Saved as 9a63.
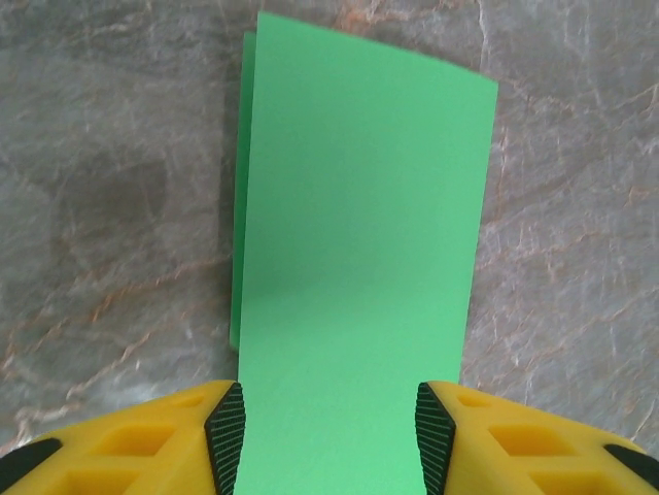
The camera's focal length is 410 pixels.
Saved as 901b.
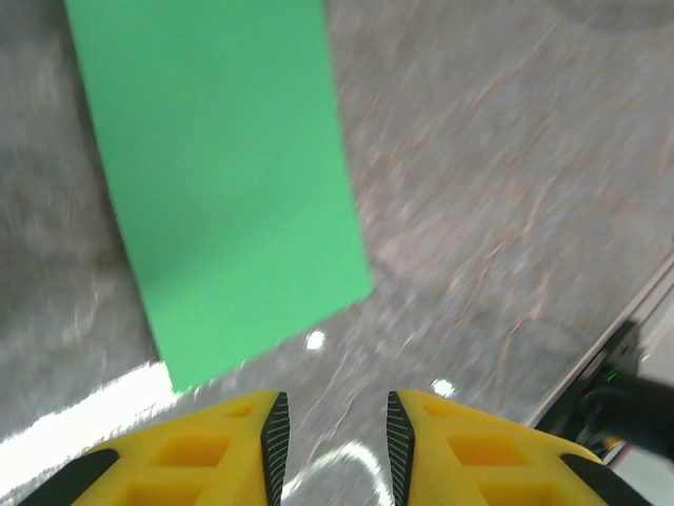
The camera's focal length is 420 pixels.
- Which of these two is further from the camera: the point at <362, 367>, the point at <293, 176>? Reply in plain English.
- That would be the point at <362, 367>.
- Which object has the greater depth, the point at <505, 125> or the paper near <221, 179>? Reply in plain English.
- It would be the point at <505, 125>.
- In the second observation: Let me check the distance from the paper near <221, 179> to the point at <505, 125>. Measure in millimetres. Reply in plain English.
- That's roughly 184 mm.
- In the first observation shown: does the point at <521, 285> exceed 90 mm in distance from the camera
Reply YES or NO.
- YES
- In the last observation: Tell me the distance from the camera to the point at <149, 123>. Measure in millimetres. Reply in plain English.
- Depth: 128 mm.
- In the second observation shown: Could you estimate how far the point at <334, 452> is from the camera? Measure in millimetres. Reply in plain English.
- 194 mm, roughly.
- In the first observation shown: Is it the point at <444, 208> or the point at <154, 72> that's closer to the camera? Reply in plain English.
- That's the point at <154, 72>.
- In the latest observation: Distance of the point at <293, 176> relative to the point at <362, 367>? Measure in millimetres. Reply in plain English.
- ~97 mm
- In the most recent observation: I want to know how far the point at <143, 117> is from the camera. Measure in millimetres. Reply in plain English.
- Roughly 127 mm.
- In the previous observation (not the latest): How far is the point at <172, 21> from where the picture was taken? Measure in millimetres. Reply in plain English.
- The camera is 110 mm from the point at <172, 21>.
